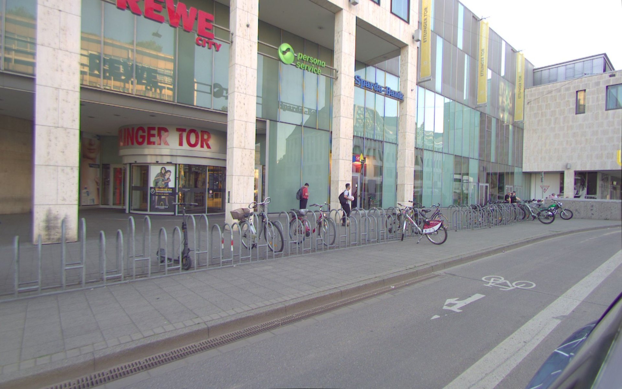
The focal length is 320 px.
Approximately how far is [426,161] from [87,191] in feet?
74.5

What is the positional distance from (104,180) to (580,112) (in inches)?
1792

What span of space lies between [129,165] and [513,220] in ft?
70.6

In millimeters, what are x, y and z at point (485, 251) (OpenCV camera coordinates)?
(4323, 1406, 7804)

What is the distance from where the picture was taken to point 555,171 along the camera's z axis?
39477 millimetres

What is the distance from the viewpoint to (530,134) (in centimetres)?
3865

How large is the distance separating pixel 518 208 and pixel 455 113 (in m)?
13.7

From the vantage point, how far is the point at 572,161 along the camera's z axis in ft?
115

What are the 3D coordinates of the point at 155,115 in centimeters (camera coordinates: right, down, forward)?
(-629, -301, 1333)

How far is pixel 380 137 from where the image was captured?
2107cm

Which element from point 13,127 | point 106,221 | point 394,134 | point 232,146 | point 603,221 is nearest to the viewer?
point 232,146

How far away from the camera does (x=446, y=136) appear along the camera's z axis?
87.3ft

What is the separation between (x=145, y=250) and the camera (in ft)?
24.2

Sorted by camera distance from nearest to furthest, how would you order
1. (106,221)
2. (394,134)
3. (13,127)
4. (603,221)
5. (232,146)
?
(232,146) → (106,221) → (13,127) → (603,221) → (394,134)

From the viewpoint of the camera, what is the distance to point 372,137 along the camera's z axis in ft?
67.7

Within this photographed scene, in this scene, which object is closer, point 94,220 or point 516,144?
point 94,220

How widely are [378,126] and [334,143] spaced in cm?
770

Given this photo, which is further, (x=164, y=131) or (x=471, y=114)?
(x=471, y=114)

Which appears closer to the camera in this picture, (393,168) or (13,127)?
(13,127)

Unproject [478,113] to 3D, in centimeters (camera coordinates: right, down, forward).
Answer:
(1621, -703, 3033)

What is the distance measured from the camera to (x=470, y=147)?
2959cm

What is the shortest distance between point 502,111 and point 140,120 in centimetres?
3477

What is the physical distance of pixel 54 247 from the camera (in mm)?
7325
